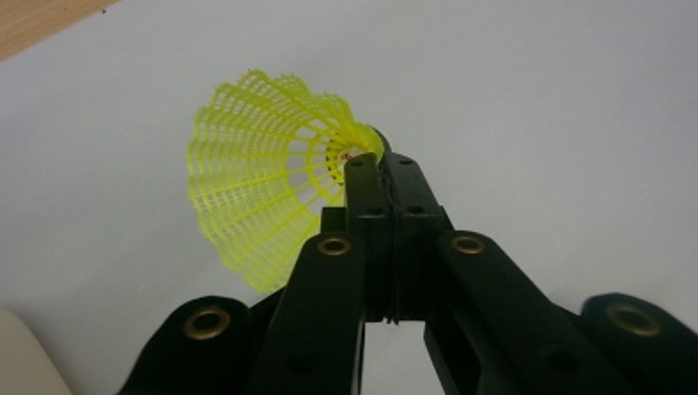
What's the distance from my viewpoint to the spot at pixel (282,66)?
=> 9.3 inches
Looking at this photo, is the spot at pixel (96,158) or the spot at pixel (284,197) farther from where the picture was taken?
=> The spot at pixel (96,158)
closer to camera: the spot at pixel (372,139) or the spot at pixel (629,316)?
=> The spot at pixel (629,316)
